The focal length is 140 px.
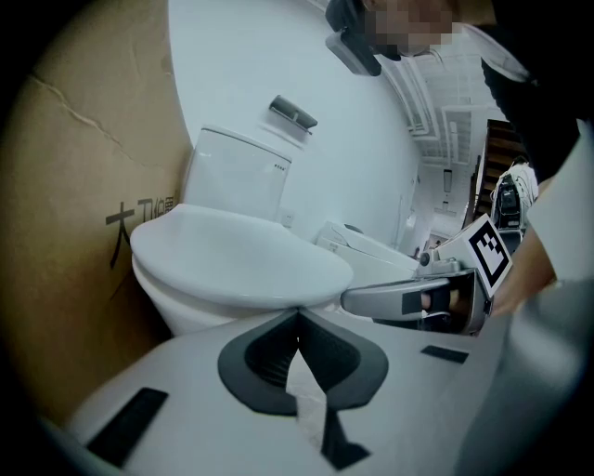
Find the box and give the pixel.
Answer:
(84, 231)

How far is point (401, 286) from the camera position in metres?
0.11

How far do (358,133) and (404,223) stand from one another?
196.4 centimetres

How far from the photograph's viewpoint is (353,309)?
12.4 centimetres

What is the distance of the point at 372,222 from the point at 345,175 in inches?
28.77

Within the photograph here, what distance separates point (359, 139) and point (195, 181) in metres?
1.33

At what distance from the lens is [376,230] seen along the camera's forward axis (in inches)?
63.08

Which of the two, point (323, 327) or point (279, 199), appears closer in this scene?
point (323, 327)

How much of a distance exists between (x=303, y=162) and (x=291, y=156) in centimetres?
8.7

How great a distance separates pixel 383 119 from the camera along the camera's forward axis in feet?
3.85

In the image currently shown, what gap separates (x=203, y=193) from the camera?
1.311 feet

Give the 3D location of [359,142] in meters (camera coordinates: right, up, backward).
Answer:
(0.581, 0.868, -1.054)

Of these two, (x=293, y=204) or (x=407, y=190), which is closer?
(x=293, y=204)

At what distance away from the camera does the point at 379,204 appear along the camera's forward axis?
149.0cm

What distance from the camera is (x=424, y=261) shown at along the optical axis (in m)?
0.14

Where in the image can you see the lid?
[231, 256]

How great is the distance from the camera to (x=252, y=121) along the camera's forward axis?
0.60 m

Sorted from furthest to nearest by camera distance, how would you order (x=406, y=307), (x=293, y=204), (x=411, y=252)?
(x=411, y=252) → (x=293, y=204) → (x=406, y=307)

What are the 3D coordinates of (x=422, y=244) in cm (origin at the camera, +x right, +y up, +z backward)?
(449.7, -17.7, -394.2)

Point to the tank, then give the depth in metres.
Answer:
[238,172], 0.437 metres
